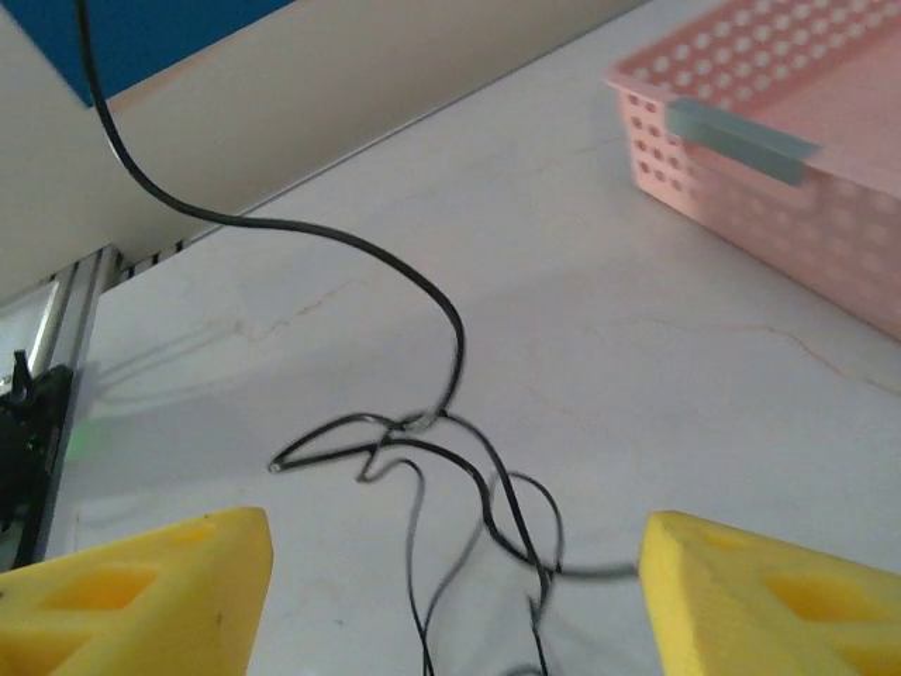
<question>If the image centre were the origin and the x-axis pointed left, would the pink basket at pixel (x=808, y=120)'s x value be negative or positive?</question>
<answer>negative</answer>
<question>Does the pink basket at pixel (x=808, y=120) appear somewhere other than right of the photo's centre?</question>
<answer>no</answer>
